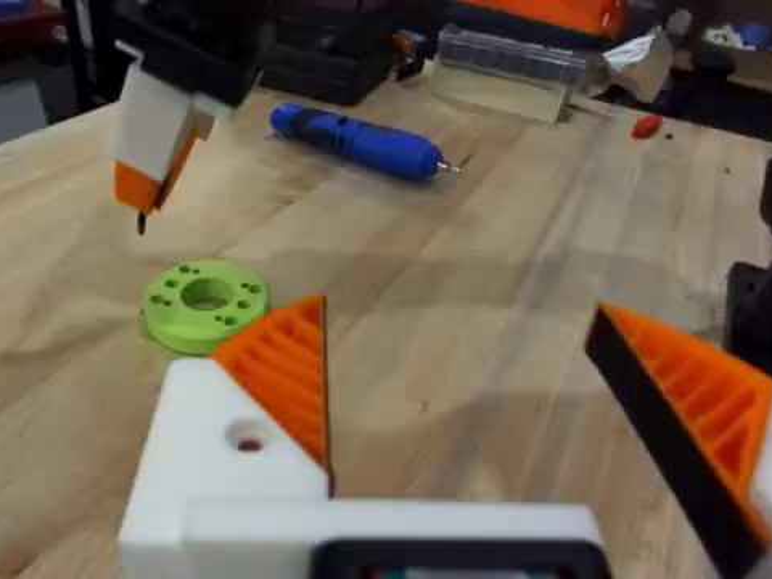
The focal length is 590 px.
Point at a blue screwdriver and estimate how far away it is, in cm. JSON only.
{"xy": [386, 150], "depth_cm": 61.2}
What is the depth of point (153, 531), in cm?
12.4
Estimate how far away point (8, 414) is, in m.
0.350
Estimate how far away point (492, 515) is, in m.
0.116
